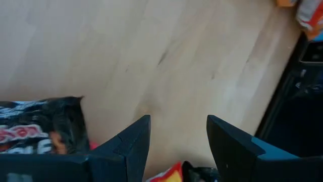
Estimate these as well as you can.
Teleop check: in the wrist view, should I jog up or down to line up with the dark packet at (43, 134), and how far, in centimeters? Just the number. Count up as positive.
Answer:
-2.3
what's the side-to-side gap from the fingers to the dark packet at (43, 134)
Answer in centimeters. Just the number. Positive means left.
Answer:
+11.0
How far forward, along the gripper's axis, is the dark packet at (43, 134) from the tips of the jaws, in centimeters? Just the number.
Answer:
1.7
